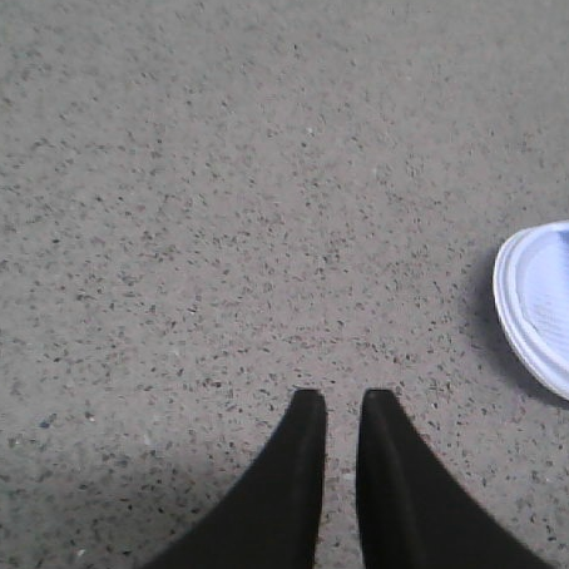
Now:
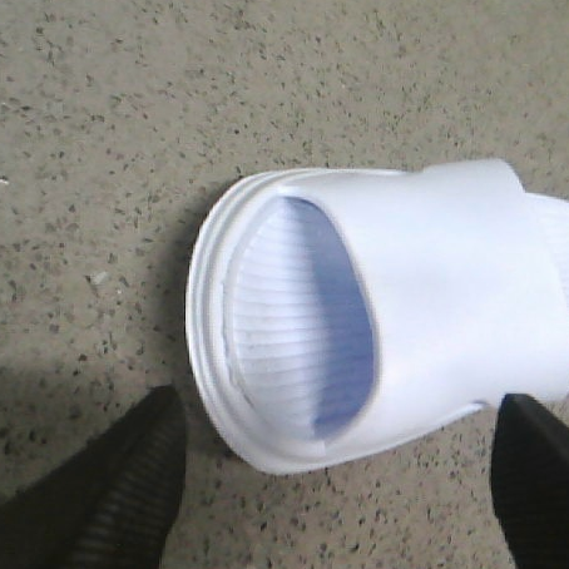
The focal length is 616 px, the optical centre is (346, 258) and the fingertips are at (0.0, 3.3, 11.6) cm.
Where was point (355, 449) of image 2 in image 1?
out of view
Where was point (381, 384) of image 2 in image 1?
out of view
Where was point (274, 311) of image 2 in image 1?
[554, 299]
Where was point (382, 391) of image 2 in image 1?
out of view
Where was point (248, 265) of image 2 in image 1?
[533, 269]
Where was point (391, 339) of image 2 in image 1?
out of view
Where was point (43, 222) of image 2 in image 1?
[410, 253]
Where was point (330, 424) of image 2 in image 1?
out of view
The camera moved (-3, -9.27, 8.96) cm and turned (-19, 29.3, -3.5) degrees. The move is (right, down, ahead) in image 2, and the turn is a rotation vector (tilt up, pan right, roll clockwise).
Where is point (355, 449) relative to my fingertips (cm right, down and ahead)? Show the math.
Same point in image 1: out of view, so can't triangulate
Depth by eye ≈ 17.8 cm
Right of the camera = (x - centre x) × depth / focal length = (355 - 346) × 17.8 / 616 = 0.3 cm
Down from the camera = (y - centre y) × depth / focal length = (449 - 258) × 17.8 / 616 = 5.5 cm
Offset = (right, down, depth) - fingertips = (0.3, 5.5, 17.8) - (0.0, 3.3, 11.6) = (0.3, 2.2, 6.2) cm
If I closed now, would that point be between the fingertips? no
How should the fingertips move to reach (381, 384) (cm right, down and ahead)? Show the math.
Same point in image 1: out of view, so can't triangulate
Depth by eye ≈ 17.7 cm
Right of the camera = (x - centre x) × depth / focal length = (381 - 346) × 17.7 / 616 = 1.0 cm
Down from the camera = (y - centre y) × depth / focal length = (384 - 258) × 17.7 / 616 = 3.6 cm
Offset = (right, down, depth) - fingertips = (1.0, 3.6, 17.7) - (0.0, 3.3, 11.6) = (1.0, 0.3, 6.1) cm
If I closed now, would that point be between the fingertips? no
